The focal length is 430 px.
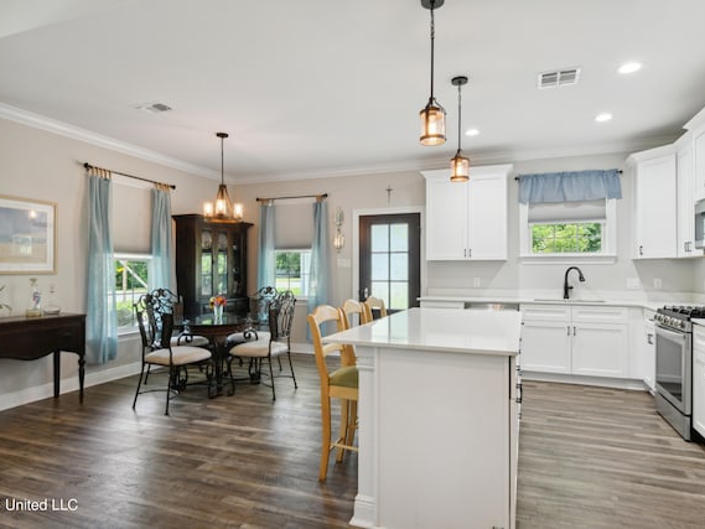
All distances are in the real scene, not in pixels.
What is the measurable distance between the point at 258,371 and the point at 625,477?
3603 mm

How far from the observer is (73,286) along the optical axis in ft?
15.1

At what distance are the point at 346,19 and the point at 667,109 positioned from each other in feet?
10.7

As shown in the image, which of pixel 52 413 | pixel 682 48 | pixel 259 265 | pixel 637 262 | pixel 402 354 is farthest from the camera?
pixel 259 265

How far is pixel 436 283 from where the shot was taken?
572 cm

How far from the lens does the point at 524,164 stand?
5290 mm

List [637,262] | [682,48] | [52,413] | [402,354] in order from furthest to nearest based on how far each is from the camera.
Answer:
1. [637,262]
2. [52,413]
3. [682,48]
4. [402,354]

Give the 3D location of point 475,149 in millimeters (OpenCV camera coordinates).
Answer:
(1519, -1423, 5216)

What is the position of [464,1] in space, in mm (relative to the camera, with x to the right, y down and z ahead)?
(616, -1445, 2326)

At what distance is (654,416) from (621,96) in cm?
278

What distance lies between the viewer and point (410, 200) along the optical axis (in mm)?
5868

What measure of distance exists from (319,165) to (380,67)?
3013mm

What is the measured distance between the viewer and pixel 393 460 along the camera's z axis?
2079mm

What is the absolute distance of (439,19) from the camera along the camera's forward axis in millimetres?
2491

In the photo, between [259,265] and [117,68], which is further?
[259,265]

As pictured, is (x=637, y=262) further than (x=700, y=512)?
Yes

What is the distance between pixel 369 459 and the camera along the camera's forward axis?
213cm

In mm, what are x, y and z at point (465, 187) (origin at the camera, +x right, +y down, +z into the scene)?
(1401, -951, 5236)

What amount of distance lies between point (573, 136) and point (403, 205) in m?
2.22

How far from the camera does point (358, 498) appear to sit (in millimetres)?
2141

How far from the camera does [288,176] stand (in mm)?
6562

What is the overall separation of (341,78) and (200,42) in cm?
104
